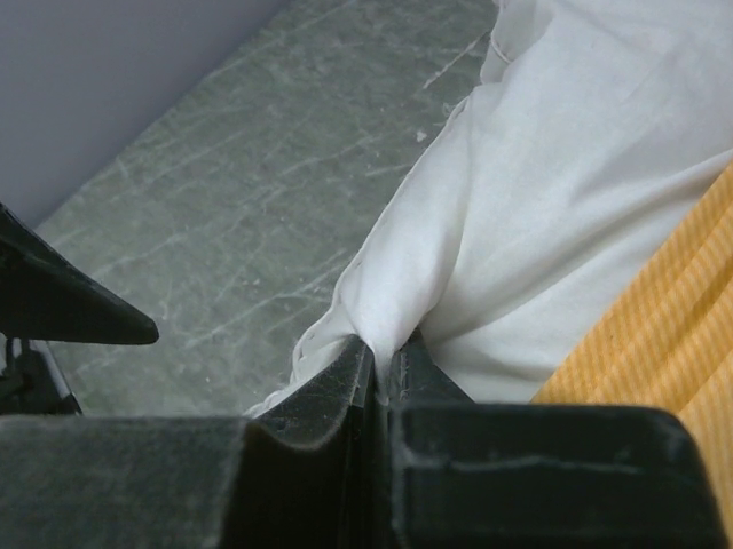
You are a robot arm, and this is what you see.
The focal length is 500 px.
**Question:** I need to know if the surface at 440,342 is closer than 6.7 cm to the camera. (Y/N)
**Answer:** N

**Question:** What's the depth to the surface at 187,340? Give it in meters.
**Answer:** 0.504 m

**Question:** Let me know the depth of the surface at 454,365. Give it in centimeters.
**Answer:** 13.8 cm

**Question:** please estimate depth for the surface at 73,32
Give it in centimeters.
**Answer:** 57.7 cm

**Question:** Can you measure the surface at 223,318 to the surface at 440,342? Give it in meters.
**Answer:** 0.395 m

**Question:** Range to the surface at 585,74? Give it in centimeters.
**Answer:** 14.1 cm

